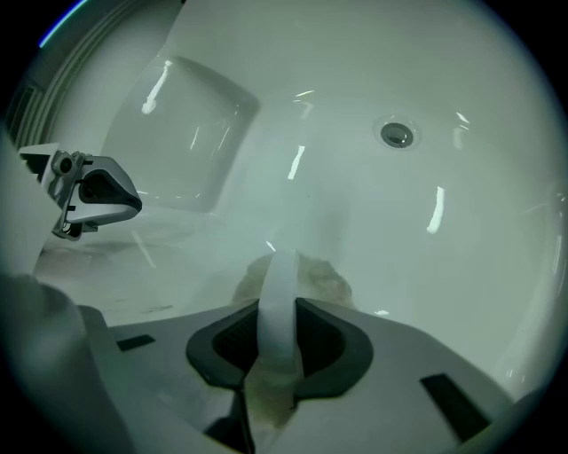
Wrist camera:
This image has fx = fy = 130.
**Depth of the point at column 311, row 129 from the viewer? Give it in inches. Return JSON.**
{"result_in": 10.7}

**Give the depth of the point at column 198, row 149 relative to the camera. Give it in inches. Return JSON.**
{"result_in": 15.2}

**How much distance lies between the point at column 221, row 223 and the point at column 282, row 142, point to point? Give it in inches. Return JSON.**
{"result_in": 11.4}

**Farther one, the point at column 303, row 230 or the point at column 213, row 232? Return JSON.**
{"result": "point at column 213, row 232"}

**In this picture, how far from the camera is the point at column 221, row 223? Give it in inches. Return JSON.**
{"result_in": 15.1}

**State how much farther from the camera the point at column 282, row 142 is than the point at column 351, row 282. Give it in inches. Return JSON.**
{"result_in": 4.3}

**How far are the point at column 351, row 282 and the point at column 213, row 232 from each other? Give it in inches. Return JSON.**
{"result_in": 15.5}

